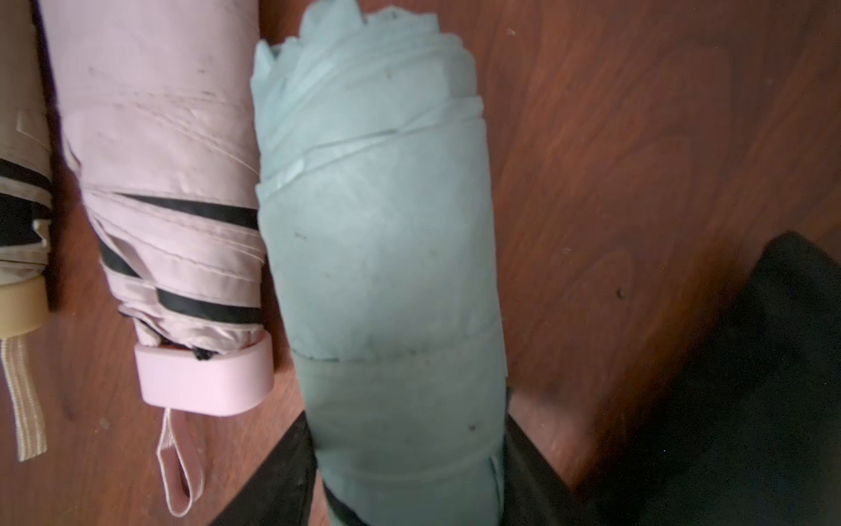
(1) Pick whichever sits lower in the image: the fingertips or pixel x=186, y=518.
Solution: Pixel x=186, y=518
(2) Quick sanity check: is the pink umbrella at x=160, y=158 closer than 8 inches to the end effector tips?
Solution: Yes
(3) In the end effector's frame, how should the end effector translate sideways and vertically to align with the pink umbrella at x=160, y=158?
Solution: Left: 3.0 inches, up: 2.9 inches
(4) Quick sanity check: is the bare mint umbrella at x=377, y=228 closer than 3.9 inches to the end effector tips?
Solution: Yes
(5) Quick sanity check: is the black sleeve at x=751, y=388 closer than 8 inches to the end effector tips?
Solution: Yes
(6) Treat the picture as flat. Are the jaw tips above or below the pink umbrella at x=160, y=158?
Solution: Below
